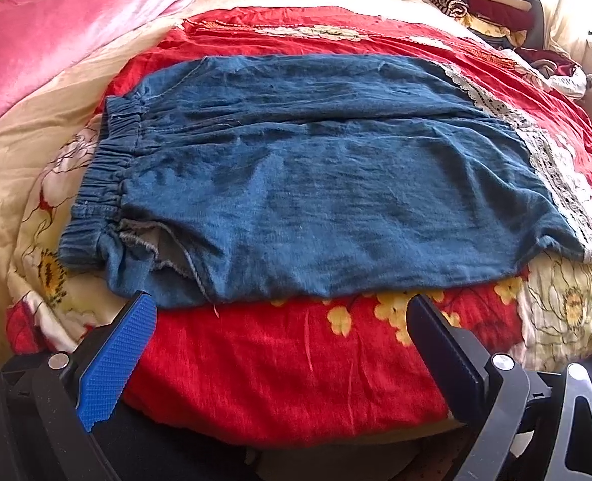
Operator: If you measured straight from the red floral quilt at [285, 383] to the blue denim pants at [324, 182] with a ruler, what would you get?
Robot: around 14 cm
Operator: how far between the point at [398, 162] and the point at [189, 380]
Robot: around 22 cm
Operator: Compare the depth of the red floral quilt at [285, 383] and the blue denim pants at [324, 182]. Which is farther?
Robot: the blue denim pants
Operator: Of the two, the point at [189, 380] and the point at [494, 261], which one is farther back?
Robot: the point at [494, 261]
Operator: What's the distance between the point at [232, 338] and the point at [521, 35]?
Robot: around 218 cm
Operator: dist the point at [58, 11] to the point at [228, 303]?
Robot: around 67 cm
